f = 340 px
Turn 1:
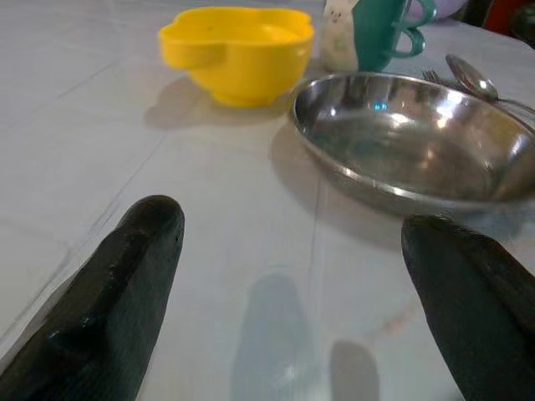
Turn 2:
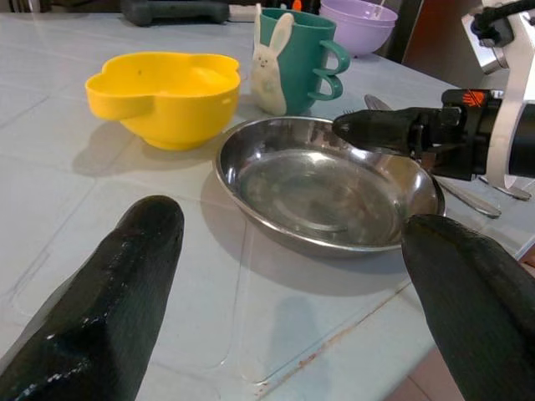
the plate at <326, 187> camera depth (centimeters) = 27.0
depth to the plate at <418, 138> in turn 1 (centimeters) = 25.0
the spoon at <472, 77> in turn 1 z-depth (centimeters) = 32.6
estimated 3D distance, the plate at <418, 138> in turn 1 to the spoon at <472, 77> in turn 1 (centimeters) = 13.7
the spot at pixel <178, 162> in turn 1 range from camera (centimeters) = 20.8
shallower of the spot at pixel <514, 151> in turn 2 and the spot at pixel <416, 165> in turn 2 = spot at pixel <514, 151> in turn 2
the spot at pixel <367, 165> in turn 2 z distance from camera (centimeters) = 28.8
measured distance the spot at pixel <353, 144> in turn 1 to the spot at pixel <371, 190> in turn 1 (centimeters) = 7.2
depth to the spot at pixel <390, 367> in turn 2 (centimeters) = 16.4
